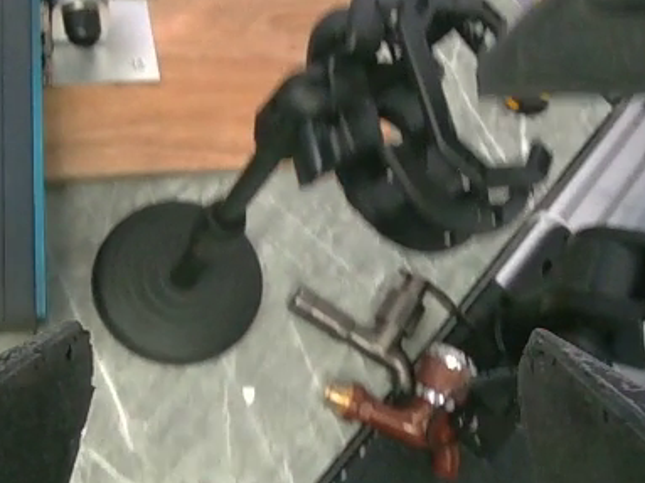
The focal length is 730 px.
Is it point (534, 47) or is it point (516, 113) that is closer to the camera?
point (534, 47)

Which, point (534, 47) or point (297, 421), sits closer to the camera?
point (534, 47)

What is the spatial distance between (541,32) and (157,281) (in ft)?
1.075

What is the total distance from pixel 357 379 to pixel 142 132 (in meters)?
0.225

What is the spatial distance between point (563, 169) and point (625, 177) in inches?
2.61

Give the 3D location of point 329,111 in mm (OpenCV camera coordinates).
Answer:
(2, -42, 237)

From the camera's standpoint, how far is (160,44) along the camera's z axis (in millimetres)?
511

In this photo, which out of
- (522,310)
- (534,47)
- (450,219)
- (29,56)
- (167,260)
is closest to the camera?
(534,47)

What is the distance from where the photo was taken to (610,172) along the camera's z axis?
0.645m

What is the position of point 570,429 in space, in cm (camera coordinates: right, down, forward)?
(4.0, 3.0, 11.5)

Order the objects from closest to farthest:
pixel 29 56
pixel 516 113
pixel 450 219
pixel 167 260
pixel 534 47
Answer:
pixel 534 47
pixel 450 219
pixel 29 56
pixel 167 260
pixel 516 113

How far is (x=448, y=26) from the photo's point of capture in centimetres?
27.6

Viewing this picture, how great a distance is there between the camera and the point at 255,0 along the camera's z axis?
1.801ft

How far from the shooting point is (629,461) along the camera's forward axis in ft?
0.303

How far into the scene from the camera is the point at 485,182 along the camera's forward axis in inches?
9.82

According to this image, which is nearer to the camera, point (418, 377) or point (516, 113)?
point (418, 377)

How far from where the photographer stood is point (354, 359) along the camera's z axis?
0.512 metres

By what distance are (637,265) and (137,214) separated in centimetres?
31.6

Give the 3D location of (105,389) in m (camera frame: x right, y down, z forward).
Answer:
(-0.134, 0.092, 0.451)

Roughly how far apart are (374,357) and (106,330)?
180 mm

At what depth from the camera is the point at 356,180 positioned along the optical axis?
251 mm

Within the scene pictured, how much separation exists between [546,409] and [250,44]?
0.454 meters

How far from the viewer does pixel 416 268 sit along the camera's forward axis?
55.1 cm
